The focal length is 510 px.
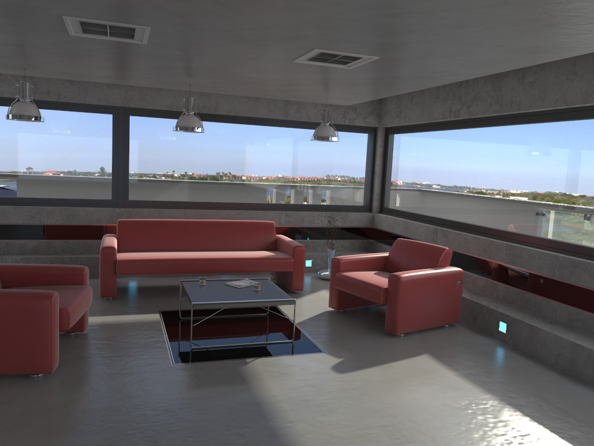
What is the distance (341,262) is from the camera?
20.0ft

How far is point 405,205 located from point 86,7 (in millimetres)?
6144

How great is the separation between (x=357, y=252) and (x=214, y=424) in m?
5.71

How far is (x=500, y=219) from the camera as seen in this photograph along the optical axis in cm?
632

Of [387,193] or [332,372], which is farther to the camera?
[387,193]

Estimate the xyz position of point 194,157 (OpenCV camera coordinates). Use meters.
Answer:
(-1.61, -1.02, 8.07)

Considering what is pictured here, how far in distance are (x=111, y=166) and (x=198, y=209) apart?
144 cm

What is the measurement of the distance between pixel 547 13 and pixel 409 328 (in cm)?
345

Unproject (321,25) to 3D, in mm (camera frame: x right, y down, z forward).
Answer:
(155, -1269, 3306)

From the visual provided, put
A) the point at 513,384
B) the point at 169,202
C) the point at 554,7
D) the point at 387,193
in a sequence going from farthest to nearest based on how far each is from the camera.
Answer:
the point at 387,193 → the point at 169,202 → the point at 513,384 → the point at 554,7

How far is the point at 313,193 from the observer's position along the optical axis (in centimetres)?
879

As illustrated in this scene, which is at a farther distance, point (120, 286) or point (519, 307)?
point (120, 286)

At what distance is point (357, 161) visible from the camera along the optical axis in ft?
29.5

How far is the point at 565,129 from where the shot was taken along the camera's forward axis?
5409 mm

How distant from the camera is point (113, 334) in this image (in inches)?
199

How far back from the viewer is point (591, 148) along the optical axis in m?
5.11

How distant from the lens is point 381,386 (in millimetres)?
4160

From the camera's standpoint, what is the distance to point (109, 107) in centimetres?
751

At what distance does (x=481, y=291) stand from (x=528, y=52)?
3.38m

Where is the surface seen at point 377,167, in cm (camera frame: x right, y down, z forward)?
(141, -97, 896)

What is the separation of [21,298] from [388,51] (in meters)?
3.36

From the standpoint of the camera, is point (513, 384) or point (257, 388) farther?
point (513, 384)

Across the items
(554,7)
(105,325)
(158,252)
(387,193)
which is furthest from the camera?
(387,193)
